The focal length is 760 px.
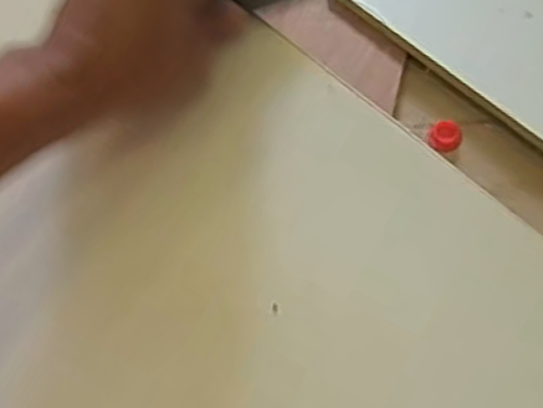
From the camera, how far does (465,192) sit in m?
0.380

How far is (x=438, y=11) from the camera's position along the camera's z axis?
109.8cm

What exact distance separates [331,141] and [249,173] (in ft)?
0.159

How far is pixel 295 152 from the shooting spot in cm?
41.2

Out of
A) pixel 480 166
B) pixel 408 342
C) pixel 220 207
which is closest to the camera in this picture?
pixel 408 342

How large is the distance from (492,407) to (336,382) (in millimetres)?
73

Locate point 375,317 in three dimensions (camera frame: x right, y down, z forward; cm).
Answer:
(5.1, 5.6, 37.5)

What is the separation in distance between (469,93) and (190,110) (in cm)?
65.9

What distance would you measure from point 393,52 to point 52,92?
0.759 meters

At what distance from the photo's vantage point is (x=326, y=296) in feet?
1.259

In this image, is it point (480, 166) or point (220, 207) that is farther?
point (480, 166)

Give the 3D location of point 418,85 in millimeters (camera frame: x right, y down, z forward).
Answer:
(197, -160, 1026)

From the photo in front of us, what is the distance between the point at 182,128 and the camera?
44.3cm

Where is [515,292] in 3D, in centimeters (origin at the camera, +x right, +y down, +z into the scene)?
(11.4, 4.1, 35.7)

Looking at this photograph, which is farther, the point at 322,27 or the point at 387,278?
the point at 322,27

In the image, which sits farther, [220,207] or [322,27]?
[322,27]

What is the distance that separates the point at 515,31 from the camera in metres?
1.066

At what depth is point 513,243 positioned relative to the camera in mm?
364

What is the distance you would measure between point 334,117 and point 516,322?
0.142 m

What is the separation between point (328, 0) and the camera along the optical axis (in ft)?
3.533

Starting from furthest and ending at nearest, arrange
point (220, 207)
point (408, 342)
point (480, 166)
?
point (480, 166)
point (220, 207)
point (408, 342)

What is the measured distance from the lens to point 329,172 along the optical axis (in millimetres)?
402

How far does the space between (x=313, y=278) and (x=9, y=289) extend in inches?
6.85
